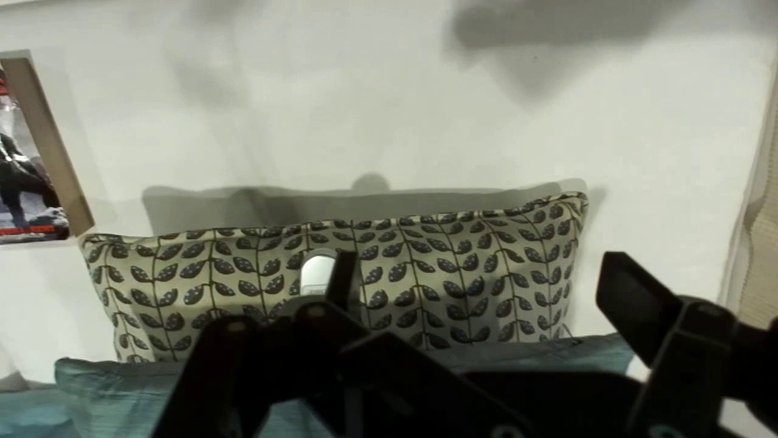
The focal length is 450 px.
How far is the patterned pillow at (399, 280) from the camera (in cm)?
40.8
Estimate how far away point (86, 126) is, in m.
0.439
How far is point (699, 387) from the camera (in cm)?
8.2
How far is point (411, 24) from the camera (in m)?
0.420
